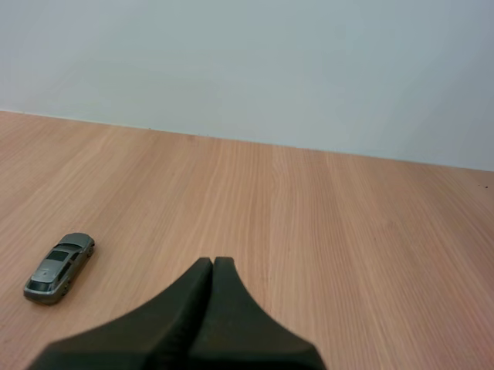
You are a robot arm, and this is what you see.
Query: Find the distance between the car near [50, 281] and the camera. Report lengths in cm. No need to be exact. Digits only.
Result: 22
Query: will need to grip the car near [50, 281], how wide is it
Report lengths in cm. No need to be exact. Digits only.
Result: 3
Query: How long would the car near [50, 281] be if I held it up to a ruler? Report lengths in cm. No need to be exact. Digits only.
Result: 7
